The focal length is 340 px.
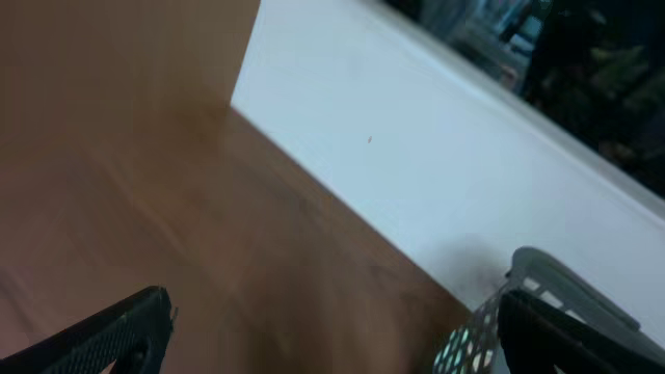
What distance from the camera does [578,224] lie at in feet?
1.838

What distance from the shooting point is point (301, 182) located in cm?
77.4

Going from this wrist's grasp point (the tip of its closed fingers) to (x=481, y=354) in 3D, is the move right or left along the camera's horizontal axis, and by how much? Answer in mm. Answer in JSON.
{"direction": "right", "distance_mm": 165}

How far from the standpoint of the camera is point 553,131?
553 mm

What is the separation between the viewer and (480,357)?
373mm

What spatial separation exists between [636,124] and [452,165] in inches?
55.80

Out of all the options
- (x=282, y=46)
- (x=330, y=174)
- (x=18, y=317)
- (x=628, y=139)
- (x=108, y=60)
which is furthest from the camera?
(x=628, y=139)

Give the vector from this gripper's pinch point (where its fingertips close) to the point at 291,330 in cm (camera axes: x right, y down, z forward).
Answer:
(-6.7, 18.9, 42.7)

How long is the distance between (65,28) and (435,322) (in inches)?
30.09

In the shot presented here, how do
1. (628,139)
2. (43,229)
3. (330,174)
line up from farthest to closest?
(628,139) > (330,174) > (43,229)

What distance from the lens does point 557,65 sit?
1542 millimetres

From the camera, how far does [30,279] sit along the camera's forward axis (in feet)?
1.379

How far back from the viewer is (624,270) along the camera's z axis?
552mm

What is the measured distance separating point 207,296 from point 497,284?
0.548m

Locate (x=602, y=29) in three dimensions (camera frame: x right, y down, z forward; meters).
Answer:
(1.139, -0.674, 1.424)

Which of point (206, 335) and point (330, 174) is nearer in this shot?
point (206, 335)

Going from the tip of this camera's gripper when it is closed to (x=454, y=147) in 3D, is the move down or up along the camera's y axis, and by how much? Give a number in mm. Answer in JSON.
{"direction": "up", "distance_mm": 107}

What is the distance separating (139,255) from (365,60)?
504 millimetres

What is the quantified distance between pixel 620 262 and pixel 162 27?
2.789 ft

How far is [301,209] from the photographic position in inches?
28.07

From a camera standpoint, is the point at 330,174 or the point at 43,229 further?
the point at 330,174

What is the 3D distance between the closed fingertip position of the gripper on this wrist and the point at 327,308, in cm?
51.4

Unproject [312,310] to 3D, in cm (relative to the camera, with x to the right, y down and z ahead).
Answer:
(-3.8, 20.5, 56.4)

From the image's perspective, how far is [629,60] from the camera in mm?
1417

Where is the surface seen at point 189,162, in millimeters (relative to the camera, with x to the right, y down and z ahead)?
(-287, -49, 666)

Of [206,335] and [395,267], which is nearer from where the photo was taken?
[206,335]

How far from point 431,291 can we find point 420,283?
30mm
